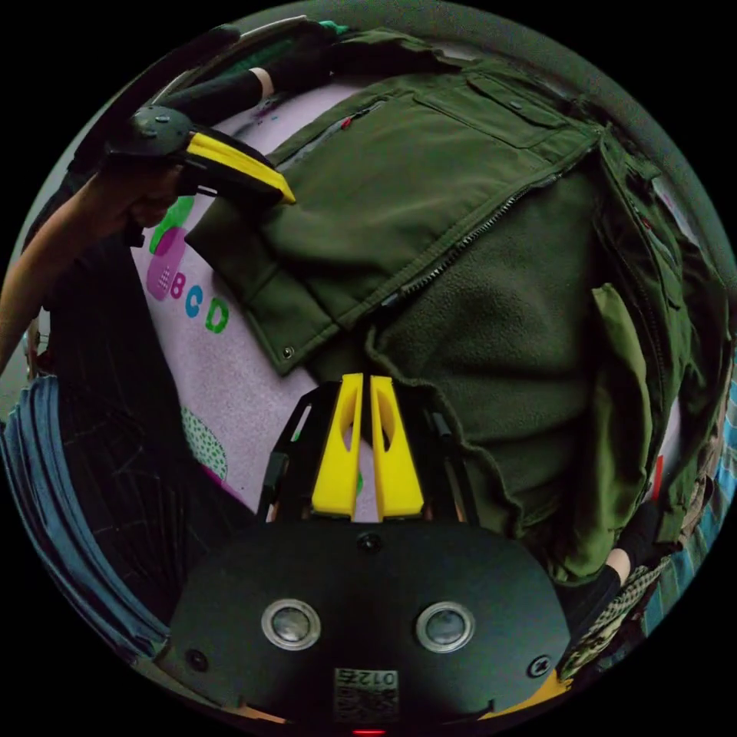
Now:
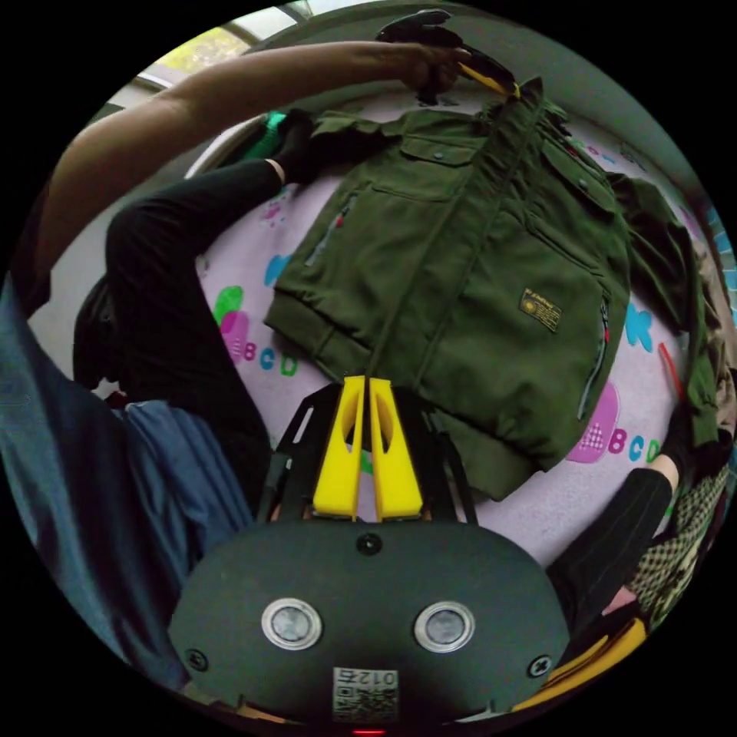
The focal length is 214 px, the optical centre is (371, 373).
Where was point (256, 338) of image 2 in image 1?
[187, 269]
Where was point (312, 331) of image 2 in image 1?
[249, 266]
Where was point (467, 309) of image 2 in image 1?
[515, 307]
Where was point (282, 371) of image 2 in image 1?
[208, 322]
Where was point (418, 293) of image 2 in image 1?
[444, 251]
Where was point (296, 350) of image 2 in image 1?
[228, 292]
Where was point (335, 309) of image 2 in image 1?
[295, 240]
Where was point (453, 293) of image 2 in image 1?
[502, 272]
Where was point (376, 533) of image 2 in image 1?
on the gripper
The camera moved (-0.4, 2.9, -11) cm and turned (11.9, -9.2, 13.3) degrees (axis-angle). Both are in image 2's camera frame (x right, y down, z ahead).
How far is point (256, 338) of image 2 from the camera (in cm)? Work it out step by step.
In image 1: (187, 269)
Lens distortion: too large to triangulate
Depth: about 35.1 cm
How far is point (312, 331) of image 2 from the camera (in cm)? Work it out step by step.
In image 1: (249, 266)
Lens distortion: too large to triangulate
Depth: about 27.9 cm
